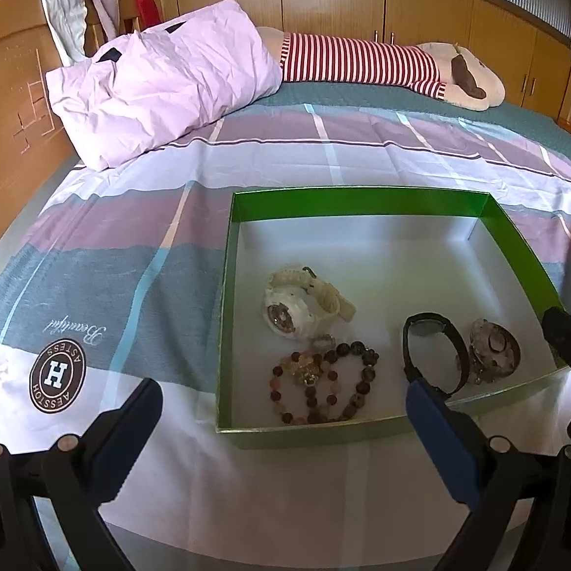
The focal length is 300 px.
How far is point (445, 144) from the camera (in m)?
0.486
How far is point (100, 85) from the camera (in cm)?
40.6
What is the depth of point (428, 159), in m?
0.443
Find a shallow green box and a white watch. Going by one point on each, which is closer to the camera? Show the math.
Shallow green box: at (298, 203), depth ≈ 27.3 cm
White watch: at (287, 321), depth ≈ 23.9 cm
Comparison: 23.9 < 27.3
Closer to the camera: white watch
